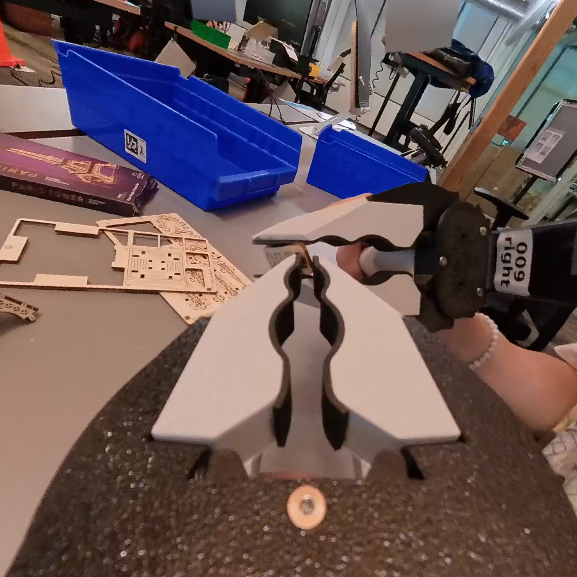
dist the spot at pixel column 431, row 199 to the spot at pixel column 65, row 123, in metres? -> 0.550
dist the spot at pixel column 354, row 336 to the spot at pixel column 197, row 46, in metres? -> 3.724
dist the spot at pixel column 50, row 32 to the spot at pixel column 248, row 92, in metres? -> 2.187
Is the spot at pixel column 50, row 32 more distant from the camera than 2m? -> Yes.
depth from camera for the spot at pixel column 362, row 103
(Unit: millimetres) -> 1026
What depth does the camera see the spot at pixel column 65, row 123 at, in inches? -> 19.4
